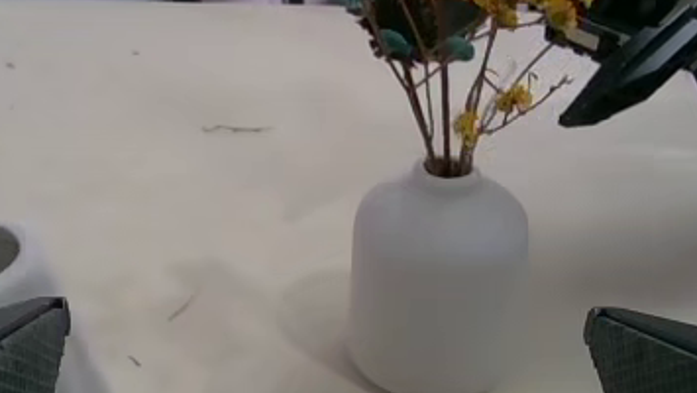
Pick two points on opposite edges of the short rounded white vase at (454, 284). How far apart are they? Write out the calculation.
Physical span ≈ 6.6 cm
Edges: (352, 277), (523, 289)
Span in the image = √((523 - 352)² + (289 - 277)²) = 171 px
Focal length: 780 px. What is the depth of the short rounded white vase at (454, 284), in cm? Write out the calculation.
Distance = focal length · physical span / span in the image = 780 · 6.6 / 171 = 30.1 cm
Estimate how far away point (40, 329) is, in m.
0.097
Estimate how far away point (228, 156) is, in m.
0.535
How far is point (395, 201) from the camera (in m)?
0.292
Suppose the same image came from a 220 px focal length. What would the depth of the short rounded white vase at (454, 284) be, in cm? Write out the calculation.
Distance = focal length · physical span / span in the image = 220 · 6.6 / 171 = 8.5 cm
